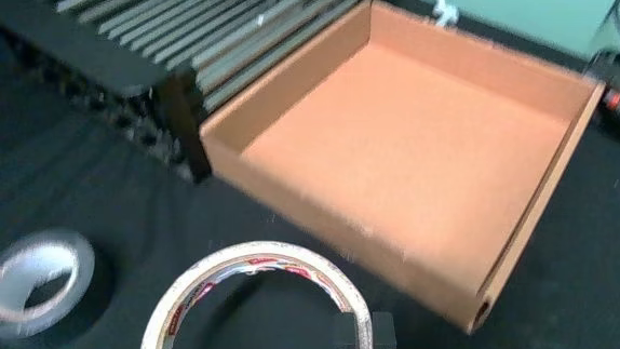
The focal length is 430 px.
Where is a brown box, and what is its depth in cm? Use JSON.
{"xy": [406, 138], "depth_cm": 31.5}
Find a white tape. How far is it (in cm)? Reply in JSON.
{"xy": [253, 257], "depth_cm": 18.9}
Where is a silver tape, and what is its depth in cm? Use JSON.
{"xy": [46, 255], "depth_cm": 23.5}
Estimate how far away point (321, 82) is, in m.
0.353
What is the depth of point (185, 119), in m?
0.249
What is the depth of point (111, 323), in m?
0.230
